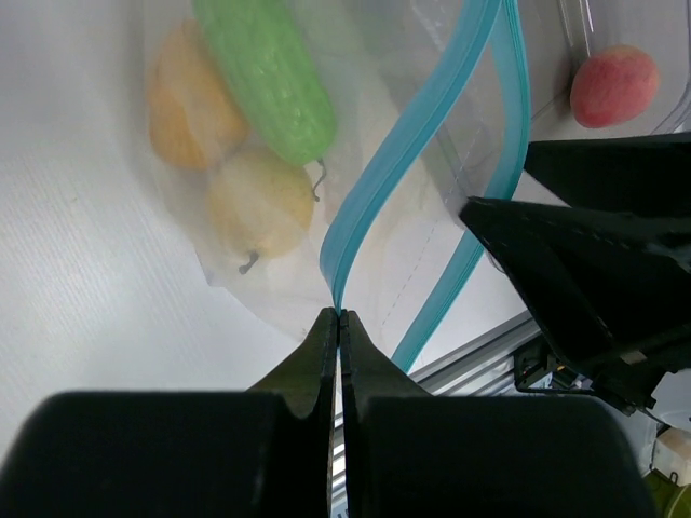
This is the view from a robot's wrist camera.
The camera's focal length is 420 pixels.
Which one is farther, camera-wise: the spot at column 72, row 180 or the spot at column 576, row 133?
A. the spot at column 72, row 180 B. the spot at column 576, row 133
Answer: B
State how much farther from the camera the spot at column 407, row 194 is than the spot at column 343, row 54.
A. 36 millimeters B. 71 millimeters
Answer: B
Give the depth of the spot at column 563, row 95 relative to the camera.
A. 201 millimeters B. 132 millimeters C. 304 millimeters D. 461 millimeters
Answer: D
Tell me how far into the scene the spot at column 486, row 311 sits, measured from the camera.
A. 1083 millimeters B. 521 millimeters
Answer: B
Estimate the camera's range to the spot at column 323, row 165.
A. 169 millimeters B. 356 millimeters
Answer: B
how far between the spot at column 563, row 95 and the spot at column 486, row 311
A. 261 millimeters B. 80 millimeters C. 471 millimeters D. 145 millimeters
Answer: A
